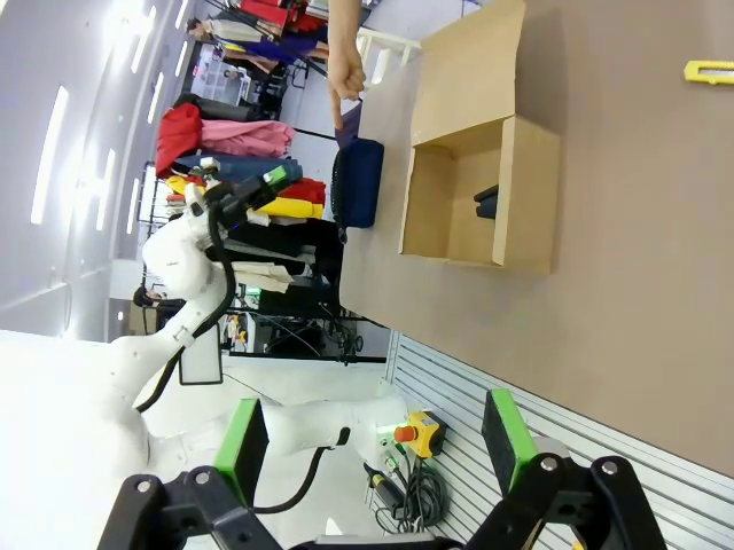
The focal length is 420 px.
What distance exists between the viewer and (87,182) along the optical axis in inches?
145.68

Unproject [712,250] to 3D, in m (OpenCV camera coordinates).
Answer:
(0.321, -0.030, 0.290)

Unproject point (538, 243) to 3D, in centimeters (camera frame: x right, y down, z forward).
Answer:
(20.6, -4.8, 47.1)

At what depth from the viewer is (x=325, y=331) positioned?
3.497 meters

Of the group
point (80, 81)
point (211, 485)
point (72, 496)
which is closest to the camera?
point (211, 485)

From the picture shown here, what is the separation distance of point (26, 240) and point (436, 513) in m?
3.254

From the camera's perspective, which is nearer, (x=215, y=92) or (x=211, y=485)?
(x=211, y=485)

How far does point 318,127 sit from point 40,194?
2.889 meters

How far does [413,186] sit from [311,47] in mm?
4130

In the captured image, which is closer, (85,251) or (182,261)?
(182,261)

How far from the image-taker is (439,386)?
0.889m

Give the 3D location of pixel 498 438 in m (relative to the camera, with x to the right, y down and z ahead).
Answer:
(0.041, 0.048, 0.119)

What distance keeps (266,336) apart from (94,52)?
314.6 cm

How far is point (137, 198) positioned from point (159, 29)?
9.160ft

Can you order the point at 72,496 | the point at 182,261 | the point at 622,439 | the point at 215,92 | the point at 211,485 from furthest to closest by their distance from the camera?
the point at 215,92 → the point at 72,496 → the point at 182,261 → the point at 622,439 → the point at 211,485

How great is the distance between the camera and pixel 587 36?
0.416 meters

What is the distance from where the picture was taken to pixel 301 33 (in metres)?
3.862

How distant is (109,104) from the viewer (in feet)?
12.492

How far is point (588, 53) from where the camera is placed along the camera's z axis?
418 millimetres

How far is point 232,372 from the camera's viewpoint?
114.3 cm

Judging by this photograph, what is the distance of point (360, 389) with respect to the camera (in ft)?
4.138

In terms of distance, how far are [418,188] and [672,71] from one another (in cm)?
42.3

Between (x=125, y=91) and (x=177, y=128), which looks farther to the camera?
(x=125, y=91)
